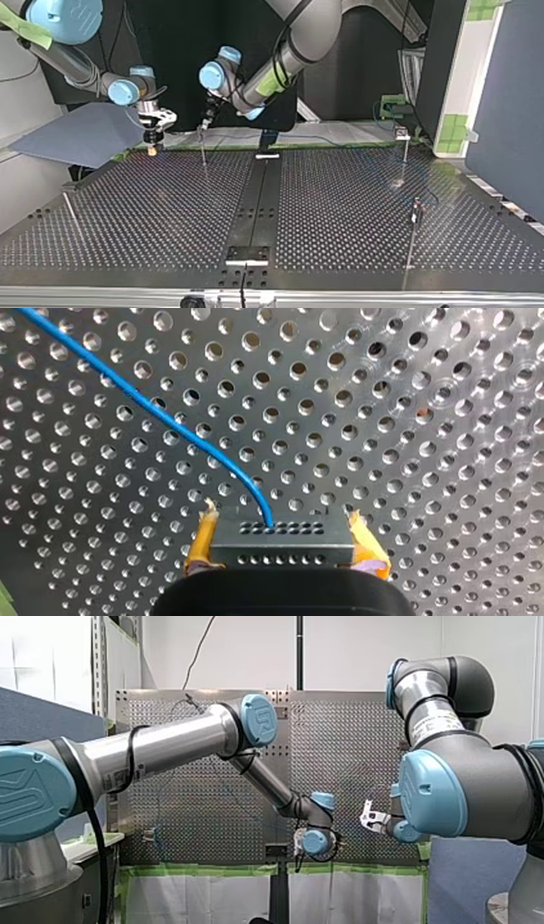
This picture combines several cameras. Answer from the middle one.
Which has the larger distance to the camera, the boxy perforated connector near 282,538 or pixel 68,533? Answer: pixel 68,533
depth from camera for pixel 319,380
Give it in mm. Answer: 207
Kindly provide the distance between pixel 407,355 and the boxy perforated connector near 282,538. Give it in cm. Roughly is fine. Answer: 13
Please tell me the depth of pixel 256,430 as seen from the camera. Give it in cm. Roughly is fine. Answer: 22
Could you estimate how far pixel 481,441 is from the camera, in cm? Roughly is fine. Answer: 21
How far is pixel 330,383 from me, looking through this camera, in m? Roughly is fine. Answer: 0.20
